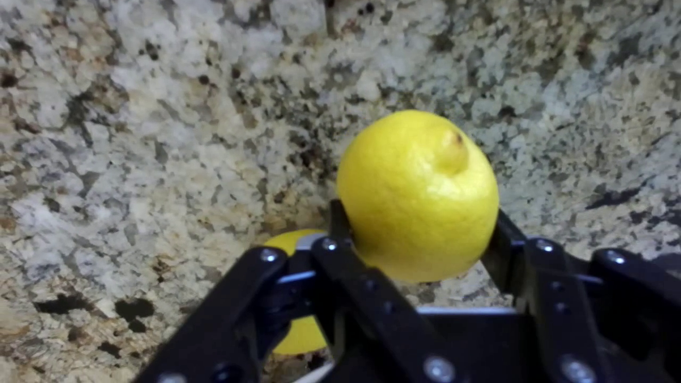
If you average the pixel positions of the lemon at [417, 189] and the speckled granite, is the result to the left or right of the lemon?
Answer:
Left.
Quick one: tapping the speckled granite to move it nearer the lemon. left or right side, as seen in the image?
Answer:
Left.
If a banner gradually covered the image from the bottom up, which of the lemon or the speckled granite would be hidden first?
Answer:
The lemon.
